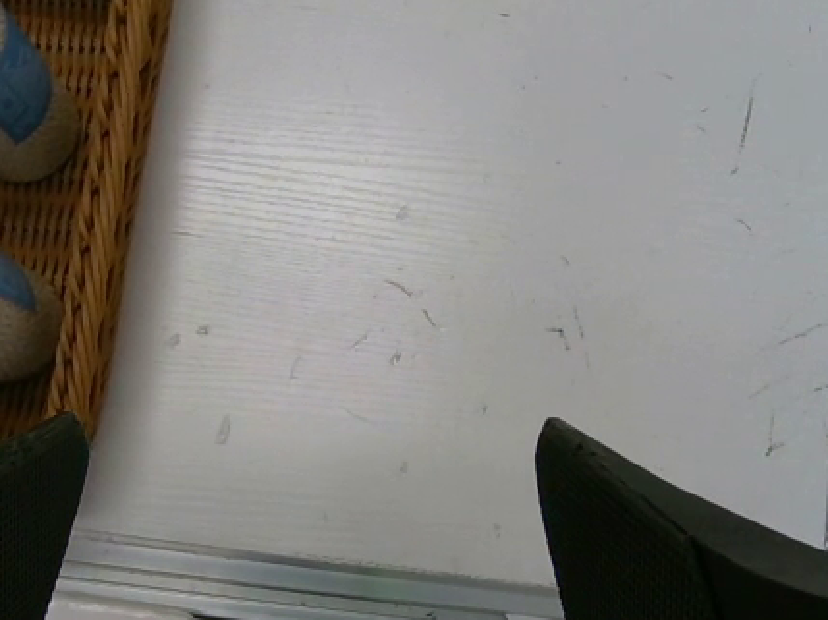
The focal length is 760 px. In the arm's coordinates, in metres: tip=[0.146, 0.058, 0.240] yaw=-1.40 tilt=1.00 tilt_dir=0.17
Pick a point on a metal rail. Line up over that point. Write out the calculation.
Metal rail: pixel (359, 582)
Going straight down, the gripper lands at: (324, 438)
Error right in the picture ~ 0.018 m
Error up in the picture ~ -0.070 m
Picture right, in the arm's axes = (cos(yaw), sin(yaw)) = (cos(-1.40), sin(-1.40)) = (0.170, -0.985)
Picture up, in the arm's axes = (-sin(yaw), cos(yaw)) = (0.985, 0.170)
Move = error right * picture right + error up * picture up = 0.018 * (0.170, -0.985) + (-0.070) * (0.985, 0.170) = (-0.066, -0.030) m
Target = tip + move = (0.146, 0.058) + (-0.066, -0.030) = (0.080, 0.028) m
Length of the move = sqrt((-0.066)**2 + (-0.030)**2) = 0.072 m
Lined up before moving (within 0.02 m)? 0.072 >= 0.02, so no
